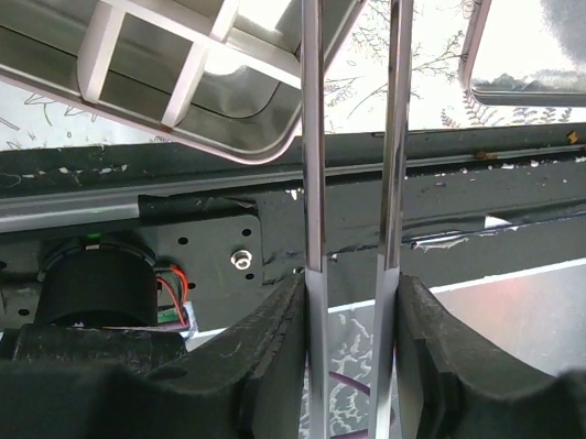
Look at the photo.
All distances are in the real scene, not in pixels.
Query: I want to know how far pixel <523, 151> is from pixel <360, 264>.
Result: 165 millimetres
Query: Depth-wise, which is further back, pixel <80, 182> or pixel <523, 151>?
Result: pixel <523, 151>
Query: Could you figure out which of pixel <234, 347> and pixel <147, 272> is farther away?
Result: pixel <147, 272>
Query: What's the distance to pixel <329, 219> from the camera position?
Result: 342 millimetres
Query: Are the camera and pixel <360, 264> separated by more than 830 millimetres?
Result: no
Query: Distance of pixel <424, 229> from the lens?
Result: 370 millimetres
